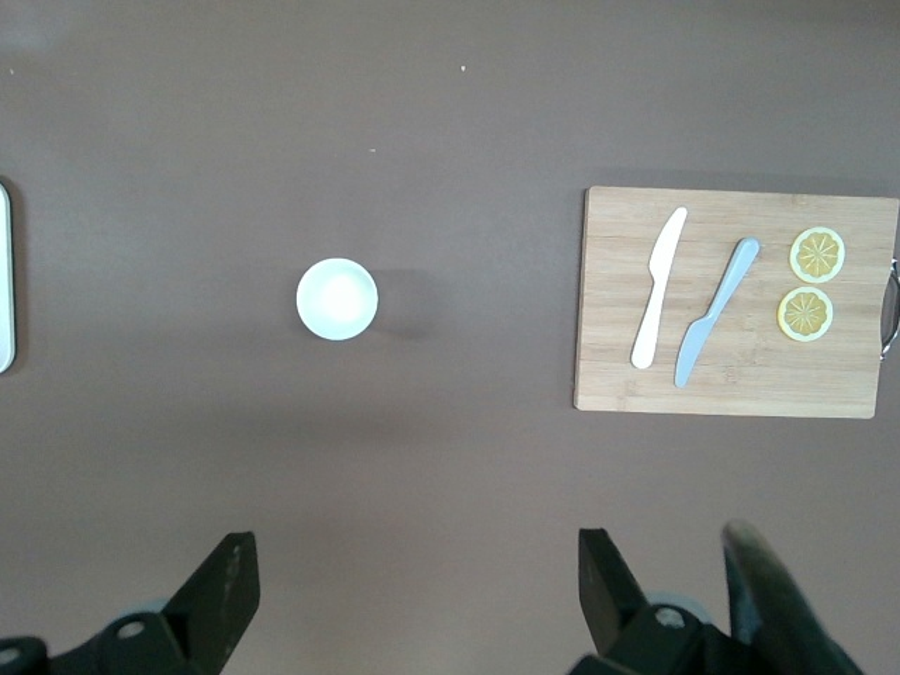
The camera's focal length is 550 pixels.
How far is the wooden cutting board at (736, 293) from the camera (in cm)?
59.0
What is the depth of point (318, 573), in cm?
62.0
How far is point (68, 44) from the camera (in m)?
0.559
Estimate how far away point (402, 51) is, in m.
0.562
